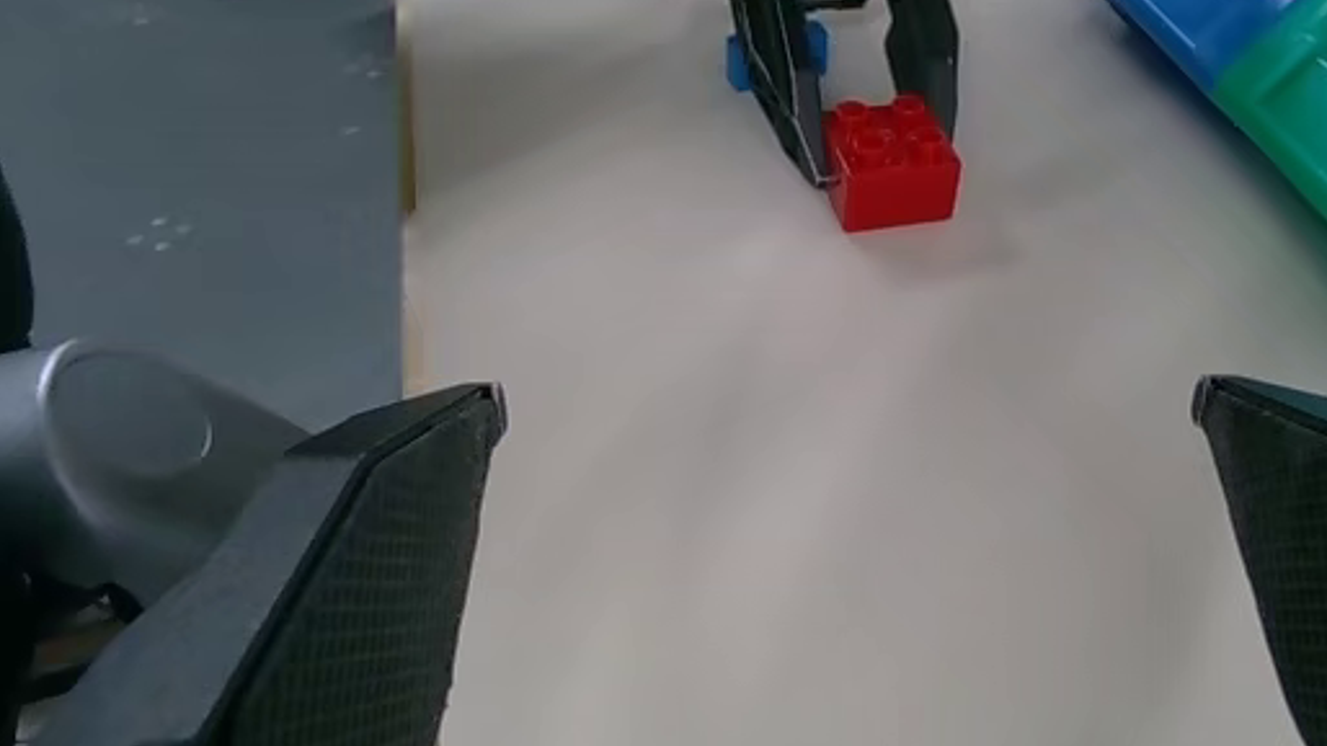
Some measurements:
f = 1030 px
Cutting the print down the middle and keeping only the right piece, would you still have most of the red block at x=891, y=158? yes
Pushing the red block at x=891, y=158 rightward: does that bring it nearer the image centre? no
